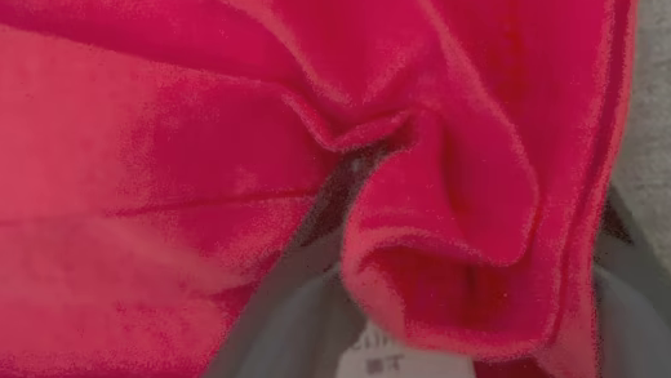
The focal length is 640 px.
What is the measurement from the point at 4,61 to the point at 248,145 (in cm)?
4.3

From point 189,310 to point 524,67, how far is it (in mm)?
72

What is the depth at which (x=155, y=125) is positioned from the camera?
113mm

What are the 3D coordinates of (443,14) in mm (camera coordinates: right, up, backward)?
(16, 26, -93)

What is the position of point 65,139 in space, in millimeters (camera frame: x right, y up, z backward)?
(-43, 8, -117)

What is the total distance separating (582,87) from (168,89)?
67 millimetres

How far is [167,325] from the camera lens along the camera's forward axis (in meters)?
0.124

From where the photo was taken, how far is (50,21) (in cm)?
12.2

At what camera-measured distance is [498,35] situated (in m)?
0.093

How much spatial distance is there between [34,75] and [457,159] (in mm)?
72

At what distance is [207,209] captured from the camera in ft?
0.377

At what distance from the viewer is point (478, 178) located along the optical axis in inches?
3.74

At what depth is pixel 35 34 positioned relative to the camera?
0.390 feet

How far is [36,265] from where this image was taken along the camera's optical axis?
0.126 metres

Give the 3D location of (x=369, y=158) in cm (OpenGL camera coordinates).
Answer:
(0.5, 0.5, -10.2)

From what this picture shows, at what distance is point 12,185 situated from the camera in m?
0.121

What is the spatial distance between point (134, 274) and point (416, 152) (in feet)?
0.184
